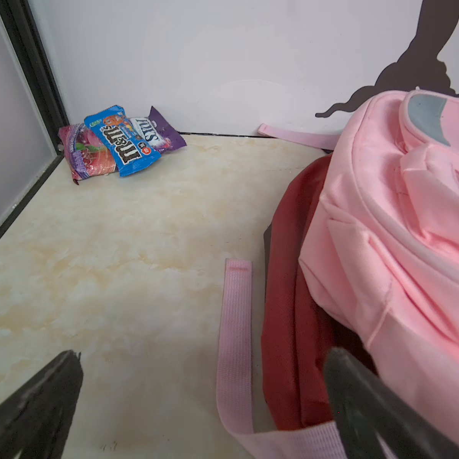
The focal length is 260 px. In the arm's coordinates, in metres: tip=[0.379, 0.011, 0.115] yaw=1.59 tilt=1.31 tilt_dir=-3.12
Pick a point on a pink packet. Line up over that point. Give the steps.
Pink packet: pixel (88, 155)
Where the gripper would land: (197, 436)
Gap right in the image: about -0.151 m
Gap up in the image: about 0.288 m
Image right, in the arm's axes = (cos(yaw), sin(yaw)) = (cos(1.59), sin(1.59)) = (-0.019, 1.000)
Image up, in the arm's axes = (-sin(yaw), cos(yaw)) = (-1.000, -0.019)
Move = gap right * image right + gap up * image up = -0.151 * (-0.019, 1.000) + 0.288 * (-1.000, -0.019) = (-0.285, -0.156) m
New position = tip + move = (0.379, 0.011) + (-0.285, -0.156) = (0.094, -0.145) m
Length of the move = sqrt((-0.285)^2 + (-0.156)^2) = 0.325 m
Lined up before the move (within 0.02 m)? 0.325 >= 0.02, so no
